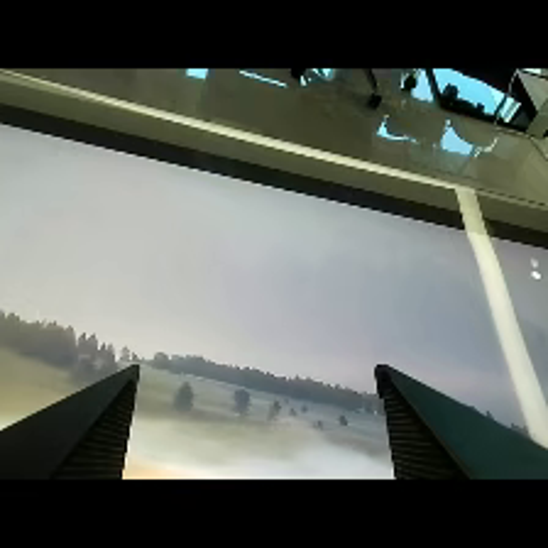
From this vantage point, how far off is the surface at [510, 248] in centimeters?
84.0
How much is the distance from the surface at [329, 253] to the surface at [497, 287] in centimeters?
23.1
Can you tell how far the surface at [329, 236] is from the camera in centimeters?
77.8
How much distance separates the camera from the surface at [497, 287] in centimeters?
77.7
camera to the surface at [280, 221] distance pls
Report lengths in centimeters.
77.7
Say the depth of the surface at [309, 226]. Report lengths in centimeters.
78.4
